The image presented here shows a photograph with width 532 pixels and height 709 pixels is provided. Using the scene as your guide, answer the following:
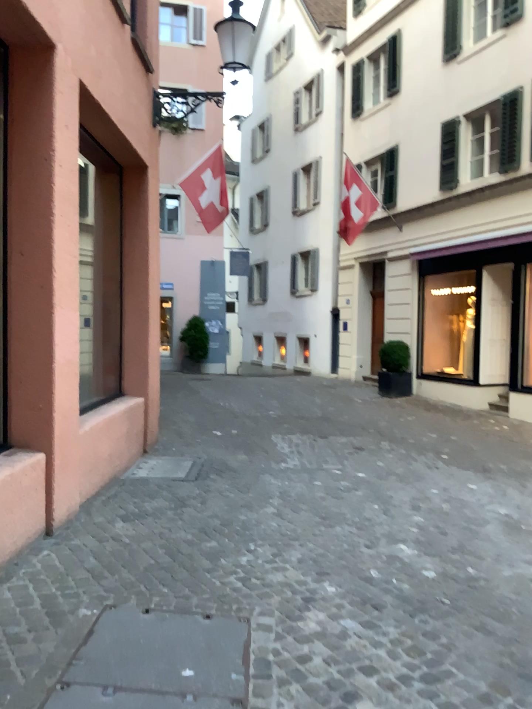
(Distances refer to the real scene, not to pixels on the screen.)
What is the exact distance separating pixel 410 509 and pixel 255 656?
2666 mm

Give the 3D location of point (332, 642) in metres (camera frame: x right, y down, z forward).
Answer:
(0.31, 1.34, 2.67)

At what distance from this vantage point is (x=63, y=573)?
316cm

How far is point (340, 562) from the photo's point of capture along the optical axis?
12.0 feet

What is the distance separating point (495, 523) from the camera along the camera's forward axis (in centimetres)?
474

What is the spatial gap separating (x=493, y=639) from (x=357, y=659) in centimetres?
75

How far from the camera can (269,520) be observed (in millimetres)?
4340

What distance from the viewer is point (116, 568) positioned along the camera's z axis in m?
3.30

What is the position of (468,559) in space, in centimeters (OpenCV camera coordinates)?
(135, 141, 391)

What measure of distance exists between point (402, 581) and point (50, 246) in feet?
9.94

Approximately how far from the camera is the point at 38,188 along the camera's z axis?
3848 mm

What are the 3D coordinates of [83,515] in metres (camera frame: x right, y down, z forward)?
(-1.28, 1.18, 4.16)

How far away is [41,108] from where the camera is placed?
3828 millimetres

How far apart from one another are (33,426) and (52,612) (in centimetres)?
146

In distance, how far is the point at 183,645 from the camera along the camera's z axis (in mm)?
2535

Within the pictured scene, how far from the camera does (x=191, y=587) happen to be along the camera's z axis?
3.13 metres
